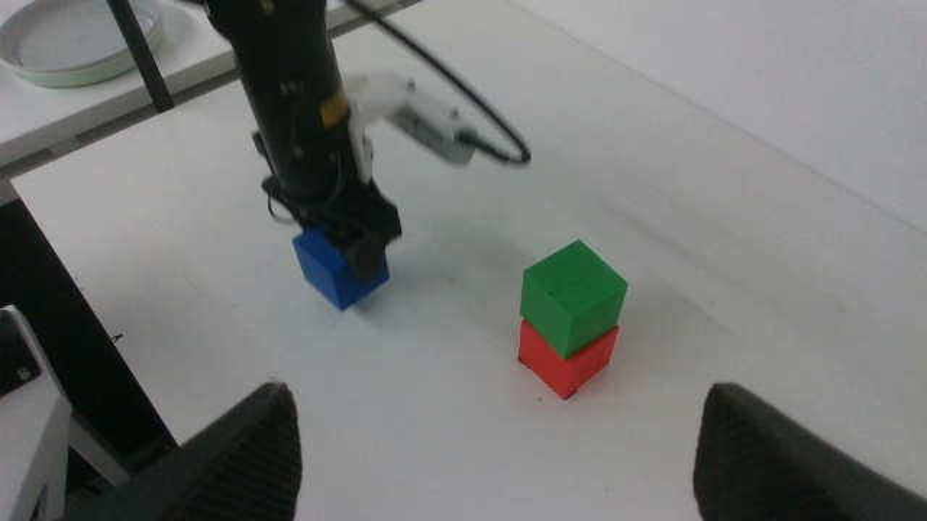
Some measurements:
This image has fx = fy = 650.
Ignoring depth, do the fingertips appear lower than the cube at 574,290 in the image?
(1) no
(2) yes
(2)
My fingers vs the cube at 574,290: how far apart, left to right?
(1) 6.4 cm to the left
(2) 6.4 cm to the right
(2)
